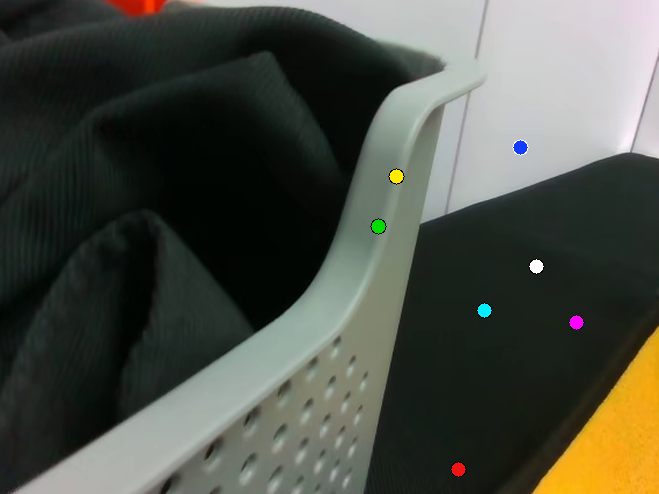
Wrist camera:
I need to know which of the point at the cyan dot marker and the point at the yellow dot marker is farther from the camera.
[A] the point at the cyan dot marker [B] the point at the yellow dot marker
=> A
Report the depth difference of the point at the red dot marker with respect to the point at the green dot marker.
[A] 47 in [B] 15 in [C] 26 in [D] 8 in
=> D
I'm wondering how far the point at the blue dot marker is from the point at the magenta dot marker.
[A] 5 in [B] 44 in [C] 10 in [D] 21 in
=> C
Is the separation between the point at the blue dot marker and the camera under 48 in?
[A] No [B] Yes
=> B
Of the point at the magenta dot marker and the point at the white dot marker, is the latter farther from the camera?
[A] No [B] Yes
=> B
